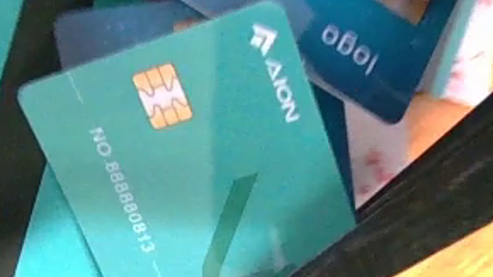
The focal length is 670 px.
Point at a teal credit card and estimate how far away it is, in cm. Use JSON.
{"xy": [186, 143], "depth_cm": 12.7}
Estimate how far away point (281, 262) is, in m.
0.134
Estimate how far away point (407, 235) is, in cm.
11.8
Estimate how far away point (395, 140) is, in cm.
19.3
